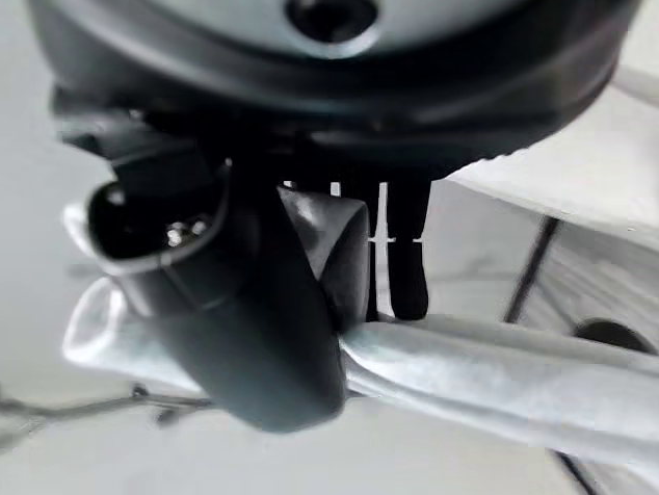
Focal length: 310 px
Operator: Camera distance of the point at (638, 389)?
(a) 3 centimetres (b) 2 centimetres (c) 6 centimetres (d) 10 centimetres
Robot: d
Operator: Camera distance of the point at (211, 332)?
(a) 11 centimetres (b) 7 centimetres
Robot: b
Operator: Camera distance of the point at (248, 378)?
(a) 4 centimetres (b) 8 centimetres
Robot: b
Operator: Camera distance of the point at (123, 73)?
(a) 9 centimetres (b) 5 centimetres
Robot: b
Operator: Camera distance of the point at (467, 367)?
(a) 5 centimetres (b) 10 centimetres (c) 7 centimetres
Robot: b
